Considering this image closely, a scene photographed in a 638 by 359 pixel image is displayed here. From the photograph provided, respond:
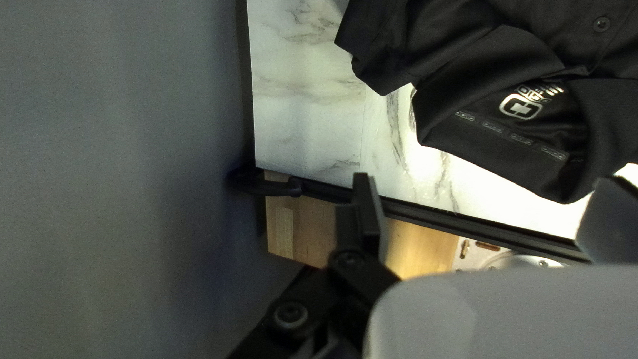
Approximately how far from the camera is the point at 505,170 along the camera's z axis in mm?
389

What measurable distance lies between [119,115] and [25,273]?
0.525ft

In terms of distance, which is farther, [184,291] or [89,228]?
[184,291]

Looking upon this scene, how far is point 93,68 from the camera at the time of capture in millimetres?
329

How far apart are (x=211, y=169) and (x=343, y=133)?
18.5 cm

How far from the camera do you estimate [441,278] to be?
7.5 cm

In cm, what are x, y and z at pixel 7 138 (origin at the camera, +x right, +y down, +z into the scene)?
(-23.3, -3.1, 28.2)

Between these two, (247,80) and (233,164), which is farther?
(233,164)

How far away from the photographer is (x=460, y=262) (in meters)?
0.475

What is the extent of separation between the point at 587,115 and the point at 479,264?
22.1cm

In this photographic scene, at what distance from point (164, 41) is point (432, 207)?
0.356 m

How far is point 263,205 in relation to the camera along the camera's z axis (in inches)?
25.06

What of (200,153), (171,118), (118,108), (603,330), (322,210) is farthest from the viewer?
(322,210)

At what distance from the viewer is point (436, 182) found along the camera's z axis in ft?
1.455

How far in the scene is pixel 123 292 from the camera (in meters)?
0.415

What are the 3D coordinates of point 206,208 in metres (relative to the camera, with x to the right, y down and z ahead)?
(-0.155, 0.040, 0.514)

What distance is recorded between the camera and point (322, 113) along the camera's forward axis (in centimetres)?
46.9

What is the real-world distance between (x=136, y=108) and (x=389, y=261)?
372mm

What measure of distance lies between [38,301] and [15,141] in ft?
0.477

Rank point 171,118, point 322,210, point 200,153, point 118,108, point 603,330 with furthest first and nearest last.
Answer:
point 322,210 > point 200,153 > point 171,118 > point 118,108 > point 603,330

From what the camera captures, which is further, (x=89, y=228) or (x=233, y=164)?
(x=233, y=164)

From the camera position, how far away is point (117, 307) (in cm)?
41.2

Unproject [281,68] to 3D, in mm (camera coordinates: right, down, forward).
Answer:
(-47, -137, 466)
